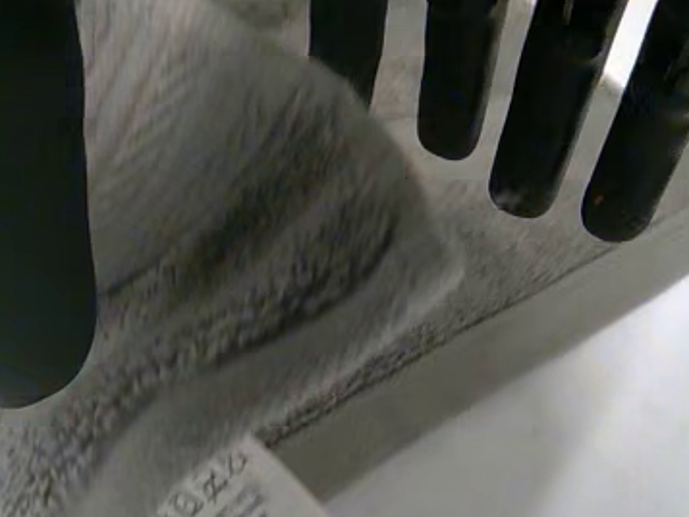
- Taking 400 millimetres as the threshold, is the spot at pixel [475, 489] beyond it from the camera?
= No
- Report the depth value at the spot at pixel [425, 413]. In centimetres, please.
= 19.7
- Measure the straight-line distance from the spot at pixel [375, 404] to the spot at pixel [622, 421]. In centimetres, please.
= 7.2
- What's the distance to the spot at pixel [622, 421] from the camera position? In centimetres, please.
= 21.0
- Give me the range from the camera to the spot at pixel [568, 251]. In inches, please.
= 9.7
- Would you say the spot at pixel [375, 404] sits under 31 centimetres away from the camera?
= Yes
